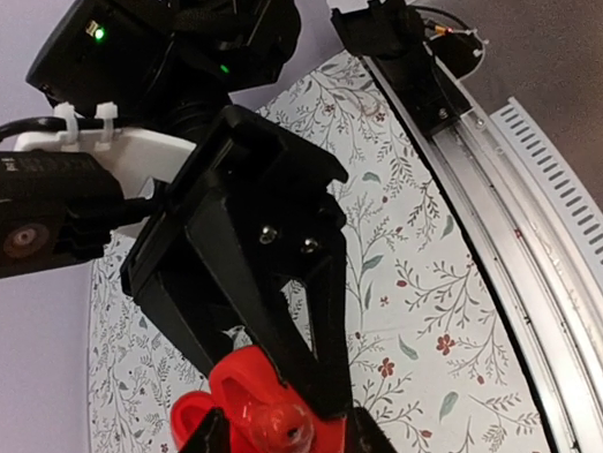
(1) Camera-wise, the spot at pixel (372, 448) or the aluminium rail at (520, 253), which is closer?
Solution: the spot at pixel (372, 448)
(2) Checking: how far is the spot at pixel (265, 240) from the aluminium rail at (520, 253)?
Solution: 0.298 meters
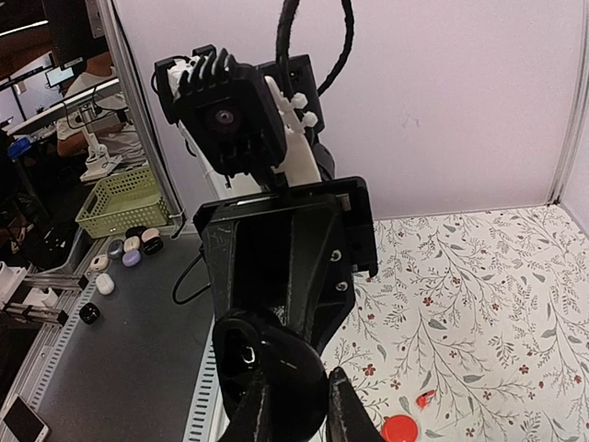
(3) Camera-wise, the red earbud at (424, 399) or the spot at pixel (198, 78), which is closer?
Solution: the spot at pixel (198, 78)
(4) Checking: how far is the red earbud at (424, 399) from the spot at pixel (564, 226)?
Solution: 0.557 meters
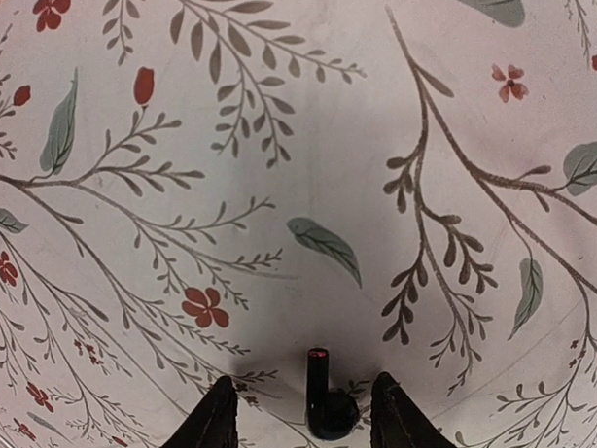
(5) Camera-wise, the black earbud at (324, 405) or the spot at pixel (279, 28), which is closer?
Solution: the spot at pixel (279, 28)
(6) Checking: how far is the spot at pixel (273, 227) from the black earbud at (324, 405)?
Solution: 0.058 meters
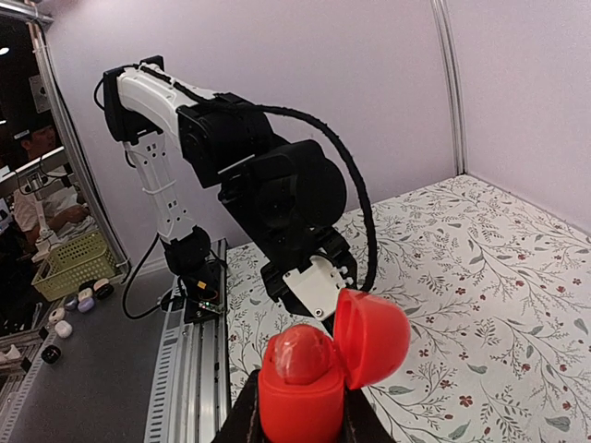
(7) Camera-wise, the red charging case at (297, 391) or the spot at pixel (45, 281), which is closer?
Solution: the red charging case at (297, 391)
(8) Checking: how far is the red charging case at (297, 391) from the spot at pixel (224, 173)?
Solution: 0.241 meters
